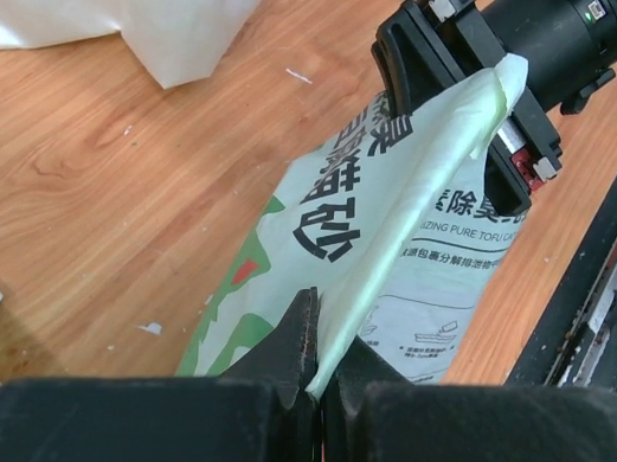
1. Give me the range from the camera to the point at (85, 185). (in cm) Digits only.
34.6
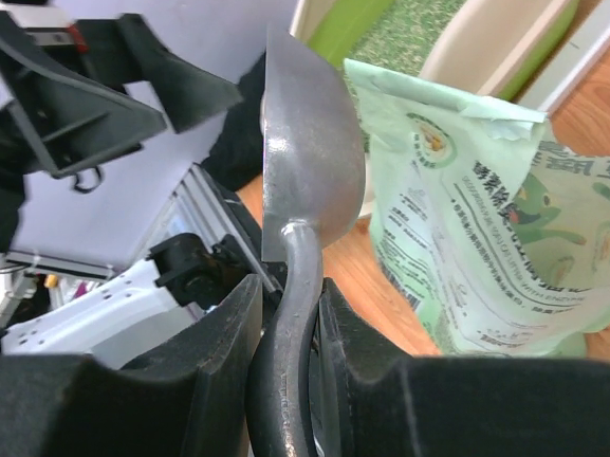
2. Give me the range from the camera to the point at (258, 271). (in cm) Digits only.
62.6
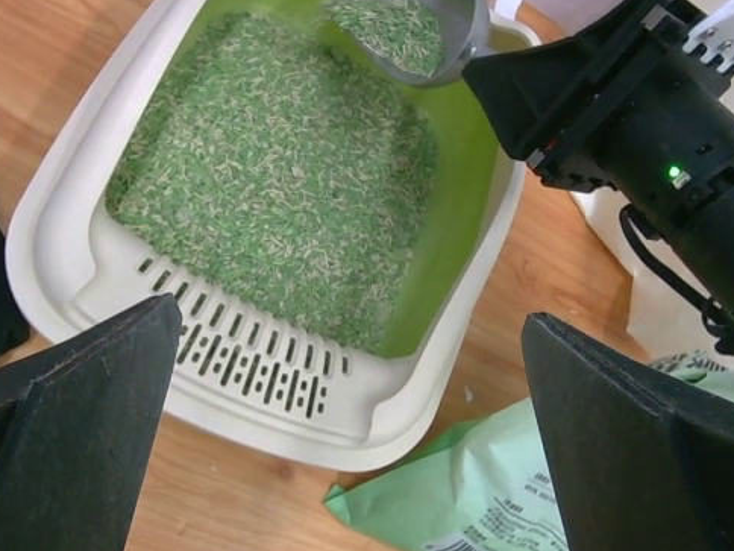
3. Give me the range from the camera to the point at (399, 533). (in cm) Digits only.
40.5
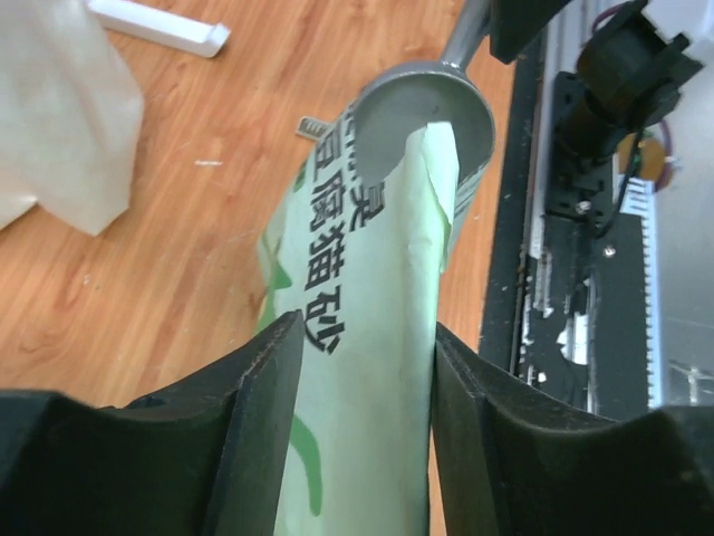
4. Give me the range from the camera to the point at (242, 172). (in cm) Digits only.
43.7
